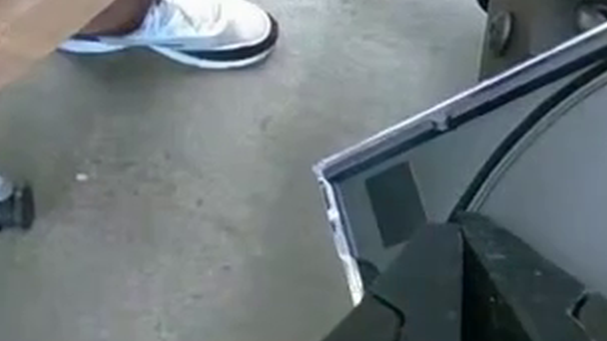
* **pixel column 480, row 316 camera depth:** 0.086 meters
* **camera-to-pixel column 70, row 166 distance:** 0.755 meters
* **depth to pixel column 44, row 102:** 0.758 meters
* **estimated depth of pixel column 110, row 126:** 0.765 meters
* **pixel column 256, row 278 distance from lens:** 0.787 meters
